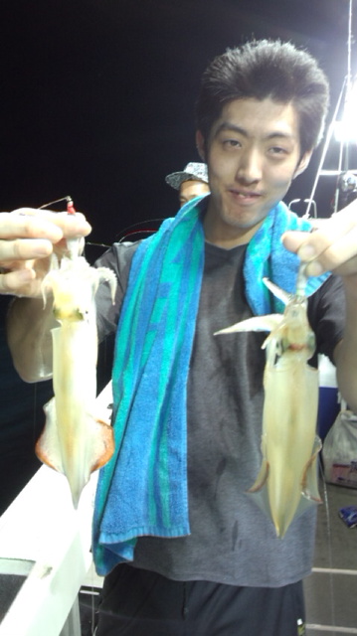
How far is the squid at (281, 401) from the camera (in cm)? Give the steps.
Endpoints: (263, 278), (298, 511)
Physical span: about 22.8 cm
Apparent span = sqrt((298 - 263)^2 + (511 - 278)^2) = 236 px
Focal length: about 470 px
Depth = focal length * physical span / apparent span = 470 * 22.8 / 236 = 45.4 cm
